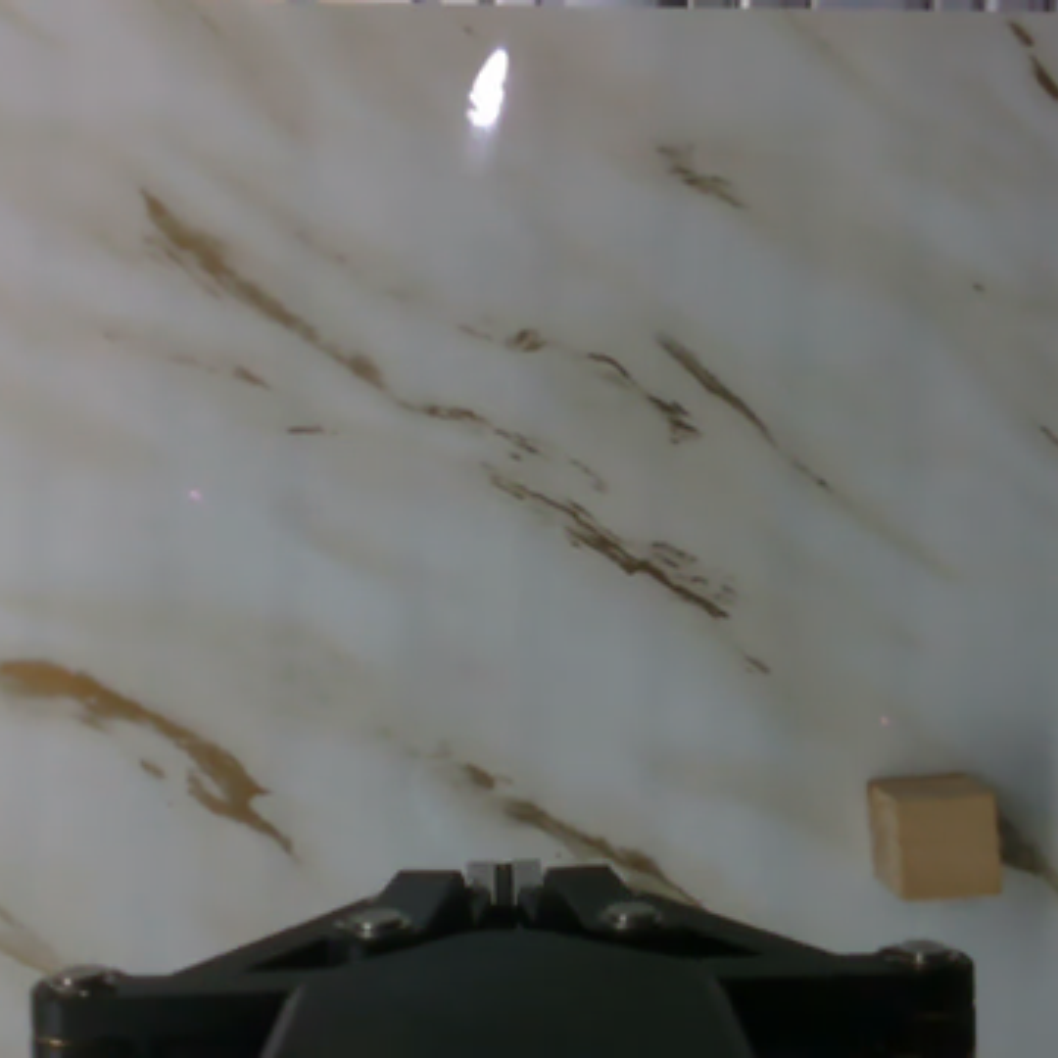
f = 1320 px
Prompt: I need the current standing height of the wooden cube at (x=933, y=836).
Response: approximately 1.3 inches

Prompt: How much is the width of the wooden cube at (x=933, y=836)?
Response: approximately 1.4 inches

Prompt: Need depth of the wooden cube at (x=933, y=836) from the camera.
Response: approximately 15.3 inches

